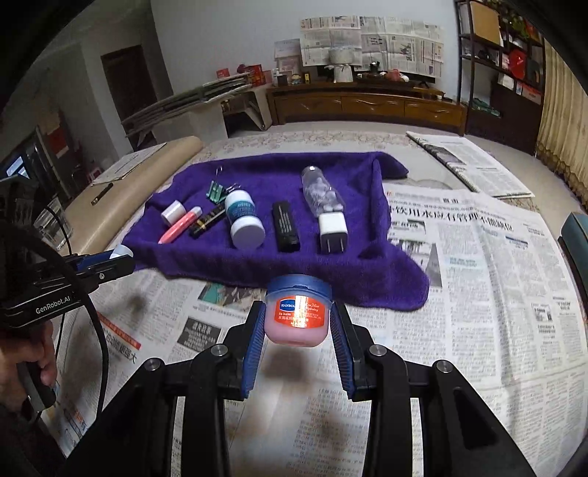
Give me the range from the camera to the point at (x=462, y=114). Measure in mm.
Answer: The z-distance from the camera to the point at (x=462, y=114) is 1348 mm.
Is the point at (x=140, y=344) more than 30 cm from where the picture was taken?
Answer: nope
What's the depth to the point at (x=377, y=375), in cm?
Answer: In camera coordinates, the point at (x=377, y=375) has a depth of 7 cm.
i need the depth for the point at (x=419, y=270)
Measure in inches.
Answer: The estimated depth of the point at (x=419, y=270) from the camera is 7 in.
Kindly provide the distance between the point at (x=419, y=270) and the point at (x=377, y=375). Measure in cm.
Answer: Between the point at (x=419, y=270) and the point at (x=377, y=375), the distance is 14 cm.
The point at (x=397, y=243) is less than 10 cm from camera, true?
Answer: nope
